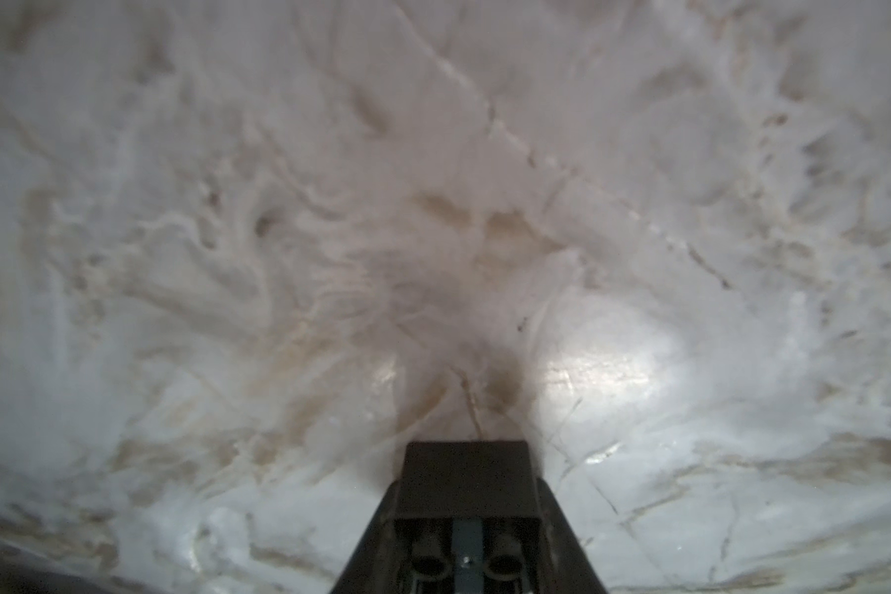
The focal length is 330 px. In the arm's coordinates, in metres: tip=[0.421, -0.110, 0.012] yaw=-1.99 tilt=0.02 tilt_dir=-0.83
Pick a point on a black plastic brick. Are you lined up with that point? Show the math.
Black plastic brick: at (465, 476)
Where the gripper would land: (469, 492)
Gap right in the picture ≈ -0.001 m
Gap up in the picture ≈ 0.019 m
Picture right, in the arm's axes = (cos(yaw), sin(yaw)) = (cos(-1.99), sin(-1.99)) = (-0.407, -0.913)
Picture up, in the arm's axes = (-sin(yaw), cos(yaw)) = (0.913, -0.407)
Move = gap right × picture right + gap up × picture up = -0.001 × (-0.407, -0.913) + 0.019 × (0.913, -0.407) = (0.018, -0.007) m
New position = tip + move = (0.421, -0.110) + (0.018, -0.007) = (0.439, -0.117) m
Distance to move = √(0.018² + (-0.007)²) = 0.019 m
Lined up (within 0.02 m)? 0.019 < 0.02, so yes
